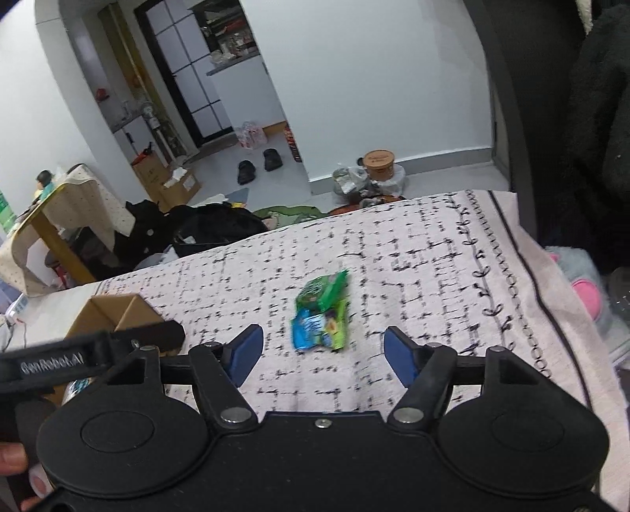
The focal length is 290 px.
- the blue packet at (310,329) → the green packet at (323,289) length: 4 centimetres
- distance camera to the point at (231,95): 213 centimetres
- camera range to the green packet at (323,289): 29 centimetres
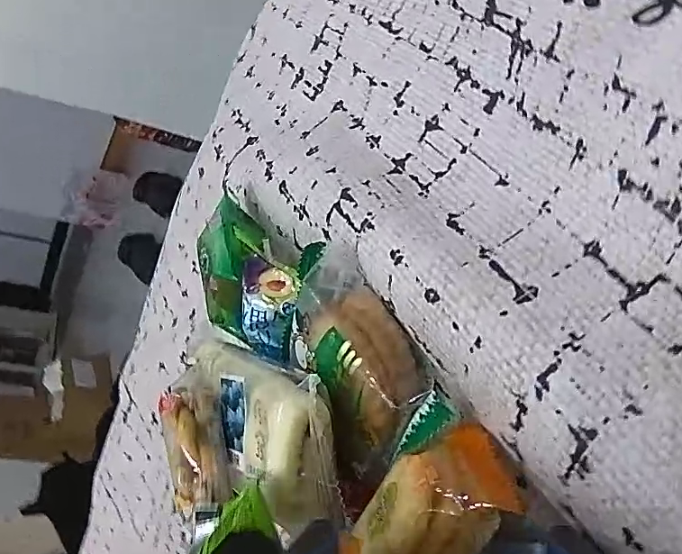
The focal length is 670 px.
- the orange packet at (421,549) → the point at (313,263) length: 10 centimetres
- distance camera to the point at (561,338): 15 centimetres
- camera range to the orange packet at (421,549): 15 centimetres
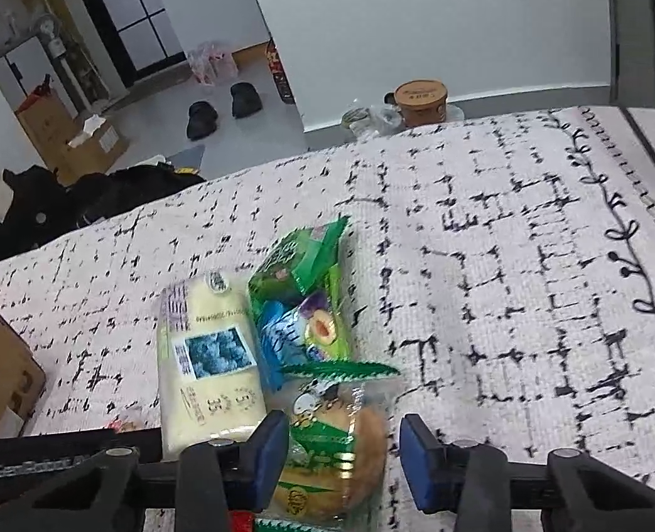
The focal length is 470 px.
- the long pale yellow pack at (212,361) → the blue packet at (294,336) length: 4 centimetres
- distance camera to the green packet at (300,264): 22 centimetres
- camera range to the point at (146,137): 200 centimetres
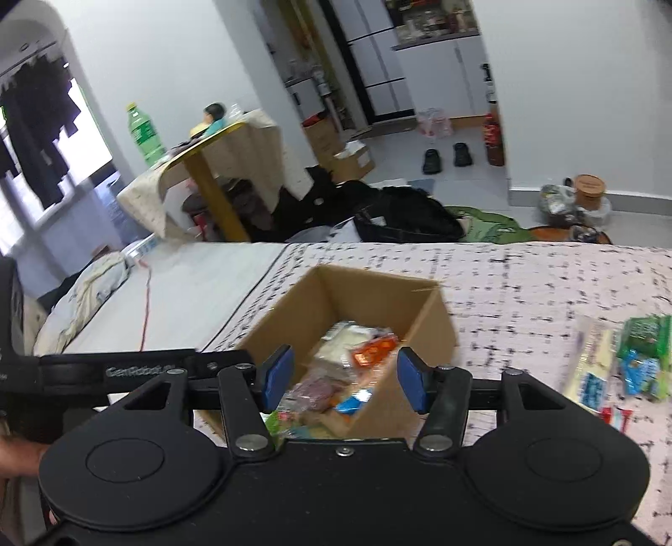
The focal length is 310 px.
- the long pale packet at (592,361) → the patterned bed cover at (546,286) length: 13 centimetres
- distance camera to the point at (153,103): 125 centimetres
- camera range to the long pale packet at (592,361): 19 centimetres
